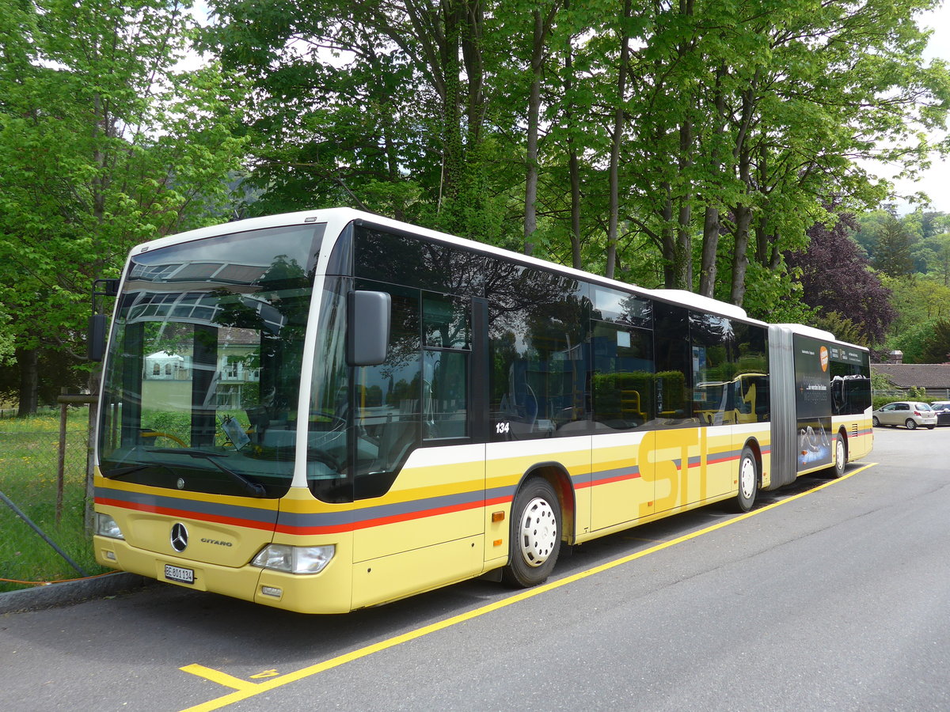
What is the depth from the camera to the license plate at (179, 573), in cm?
544.2
